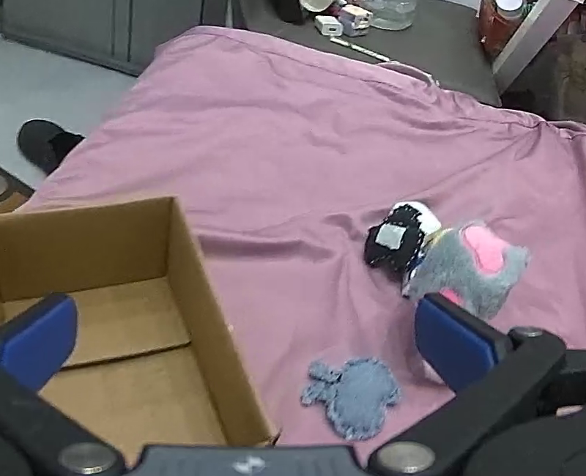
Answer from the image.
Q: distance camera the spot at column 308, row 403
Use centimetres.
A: 39.3 centimetres
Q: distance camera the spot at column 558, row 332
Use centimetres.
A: 46.7 centimetres
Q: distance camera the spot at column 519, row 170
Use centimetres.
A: 62.8 centimetres
